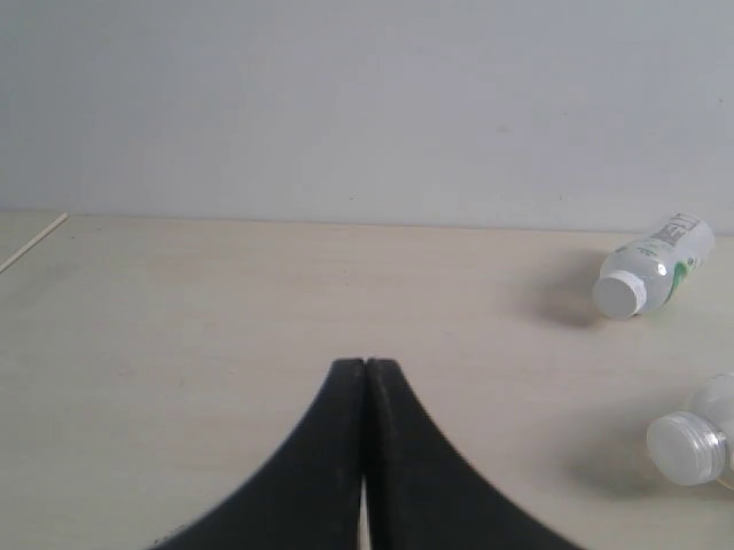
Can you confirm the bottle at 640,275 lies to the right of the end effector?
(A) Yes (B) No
A
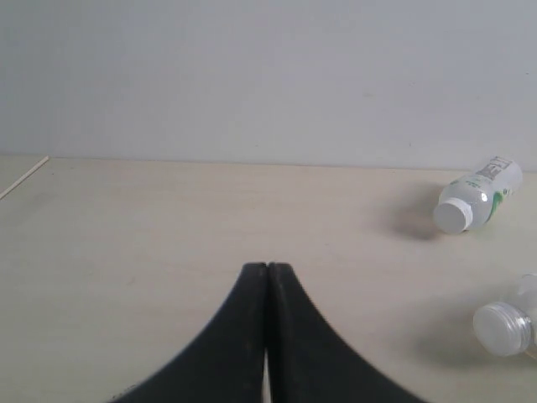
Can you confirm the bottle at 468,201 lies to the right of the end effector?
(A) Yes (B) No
A
